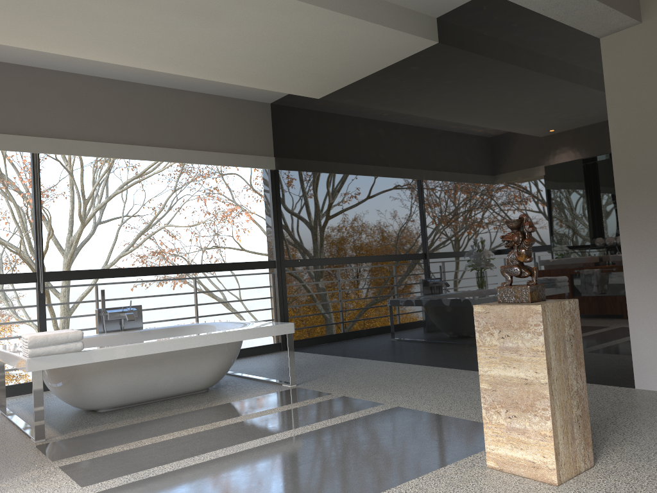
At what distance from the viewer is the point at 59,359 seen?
350cm

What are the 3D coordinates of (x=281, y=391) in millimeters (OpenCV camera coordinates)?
(-365, 1163, 4400)

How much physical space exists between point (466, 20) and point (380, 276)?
94.2 inches

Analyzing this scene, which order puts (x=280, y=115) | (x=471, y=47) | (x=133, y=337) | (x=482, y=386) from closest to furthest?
(x=482, y=386), (x=471, y=47), (x=133, y=337), (x=280, y=115)

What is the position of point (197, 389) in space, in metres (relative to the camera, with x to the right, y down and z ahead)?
(-1.03, 1.18, 4.49)

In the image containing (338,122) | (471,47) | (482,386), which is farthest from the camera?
(338,122)

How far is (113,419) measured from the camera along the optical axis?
385 centimetres

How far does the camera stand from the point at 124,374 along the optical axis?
3981mm

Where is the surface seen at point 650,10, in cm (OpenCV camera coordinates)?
(201, -144, 355)

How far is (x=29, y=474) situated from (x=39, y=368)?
0.78m

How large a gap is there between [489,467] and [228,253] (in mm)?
6337

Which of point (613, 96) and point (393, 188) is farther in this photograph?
point (393, 188)

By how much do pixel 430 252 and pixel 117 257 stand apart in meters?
15.3

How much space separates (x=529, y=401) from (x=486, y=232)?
2413 mm

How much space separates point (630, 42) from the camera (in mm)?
3651

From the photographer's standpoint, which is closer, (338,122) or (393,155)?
(393,155)

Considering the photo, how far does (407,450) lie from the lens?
9.04ft

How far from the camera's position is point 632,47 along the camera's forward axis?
11.9 ft

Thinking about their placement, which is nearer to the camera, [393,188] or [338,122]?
[393,188]

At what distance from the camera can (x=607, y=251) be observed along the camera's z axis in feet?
12.4

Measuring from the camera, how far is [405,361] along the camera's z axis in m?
5.26

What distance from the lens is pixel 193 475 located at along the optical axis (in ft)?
8.56

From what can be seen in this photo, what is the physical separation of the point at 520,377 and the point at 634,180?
79.6 inches
